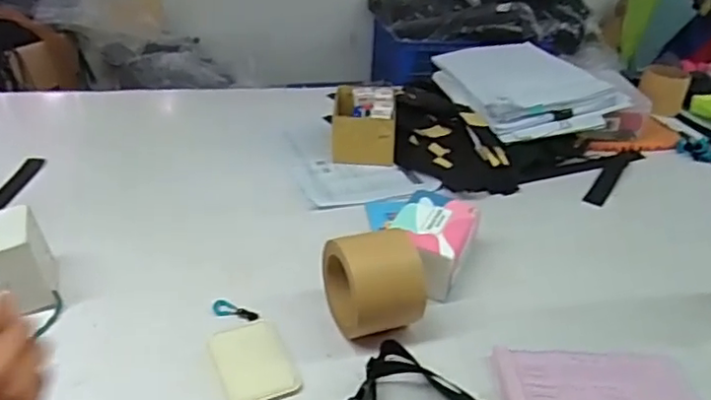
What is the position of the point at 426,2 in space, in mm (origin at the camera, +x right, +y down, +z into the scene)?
(243, -680, 2158)

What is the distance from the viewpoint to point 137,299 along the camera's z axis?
27.82 inches

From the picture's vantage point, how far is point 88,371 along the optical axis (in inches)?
24.34

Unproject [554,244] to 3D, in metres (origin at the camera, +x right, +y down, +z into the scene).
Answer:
(0.286, 0.064, 0.914)

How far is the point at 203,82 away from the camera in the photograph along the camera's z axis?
6.568ft

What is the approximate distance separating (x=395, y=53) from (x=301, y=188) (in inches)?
50.22

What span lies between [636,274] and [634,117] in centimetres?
31.5

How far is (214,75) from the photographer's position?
2.02m

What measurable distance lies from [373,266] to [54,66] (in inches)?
65.73

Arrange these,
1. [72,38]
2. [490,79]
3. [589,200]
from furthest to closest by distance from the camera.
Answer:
[72,38] > [490,79] > [589,200]

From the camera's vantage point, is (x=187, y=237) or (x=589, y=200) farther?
(x=589, y=200)

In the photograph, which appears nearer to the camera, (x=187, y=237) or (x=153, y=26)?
(x=187, y=237)

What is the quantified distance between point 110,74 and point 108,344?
63.46 inches

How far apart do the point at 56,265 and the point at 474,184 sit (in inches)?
22.45

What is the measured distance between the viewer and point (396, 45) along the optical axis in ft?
6.84

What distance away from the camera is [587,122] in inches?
39.65

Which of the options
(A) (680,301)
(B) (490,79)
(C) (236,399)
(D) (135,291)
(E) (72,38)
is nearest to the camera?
(C) (236,399)

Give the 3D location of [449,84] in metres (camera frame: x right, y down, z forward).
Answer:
(0.166, -0.205, 1.115)

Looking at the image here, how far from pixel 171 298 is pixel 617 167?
72.3 cm

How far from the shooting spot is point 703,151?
107.5 centimetres

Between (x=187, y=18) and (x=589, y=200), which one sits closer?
(x=589, y=200)

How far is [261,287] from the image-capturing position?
0.73 m

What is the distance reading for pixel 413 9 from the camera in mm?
2172
